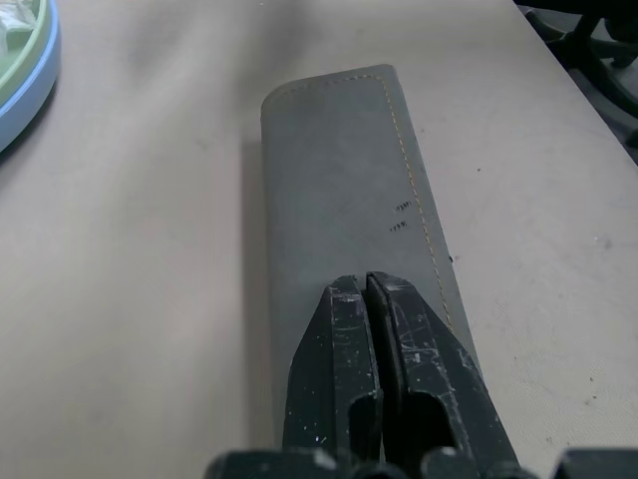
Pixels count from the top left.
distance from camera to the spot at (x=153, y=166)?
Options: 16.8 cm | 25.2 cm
16.8 cm
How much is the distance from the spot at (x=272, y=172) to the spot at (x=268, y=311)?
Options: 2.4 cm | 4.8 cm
4.8 cm
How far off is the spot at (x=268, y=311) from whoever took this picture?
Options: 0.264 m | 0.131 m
0.131 m
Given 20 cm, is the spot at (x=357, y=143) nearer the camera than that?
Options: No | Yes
Yes
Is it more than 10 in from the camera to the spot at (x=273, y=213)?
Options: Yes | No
No
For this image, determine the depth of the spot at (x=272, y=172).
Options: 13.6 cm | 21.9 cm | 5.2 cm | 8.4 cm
13.6 cm
